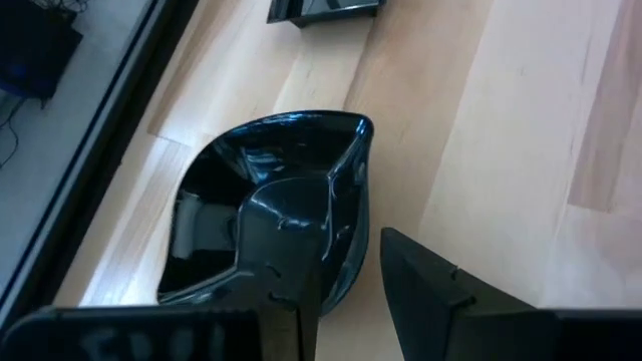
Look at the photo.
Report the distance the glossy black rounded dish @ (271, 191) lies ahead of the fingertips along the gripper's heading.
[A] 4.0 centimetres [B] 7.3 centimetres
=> [A] 4.0 centimetres
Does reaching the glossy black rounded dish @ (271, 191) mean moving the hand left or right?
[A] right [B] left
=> [B] left
